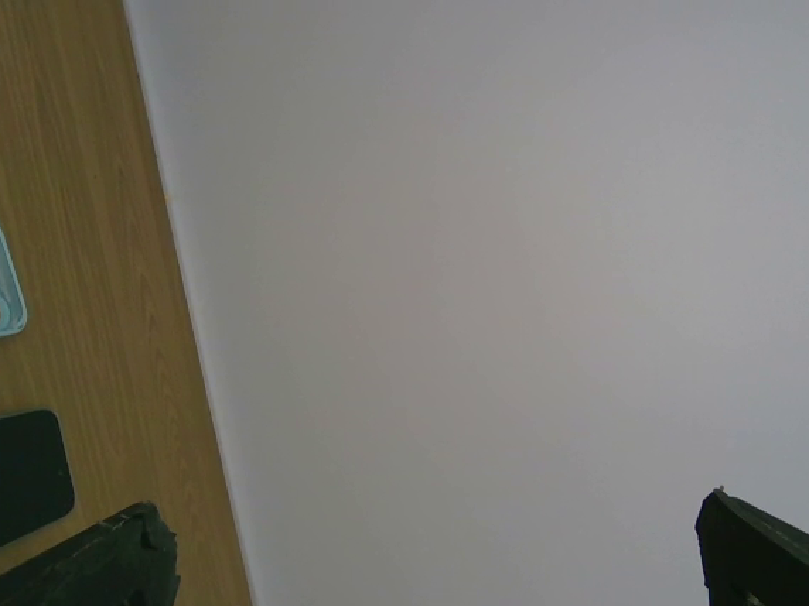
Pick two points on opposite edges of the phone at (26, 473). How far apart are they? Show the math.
Real span ≈ 7.0 cm
Endpoints: (26, 413), (26, 533)
Apparent span = 533 − 413 = 120 px
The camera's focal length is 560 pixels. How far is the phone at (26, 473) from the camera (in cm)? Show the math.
Distance = focal length × real span ÷ apparent span = 560 × 7.0 ÷ 120 = 32.7 cm
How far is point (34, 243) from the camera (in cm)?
37.1
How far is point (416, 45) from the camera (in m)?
0.505
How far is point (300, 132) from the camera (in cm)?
53.1
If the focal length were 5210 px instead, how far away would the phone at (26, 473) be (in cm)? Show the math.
Distance = focal length × real span ÷ apparent span = 5210 × 7.0 ÷ 120 = 303.9 cm
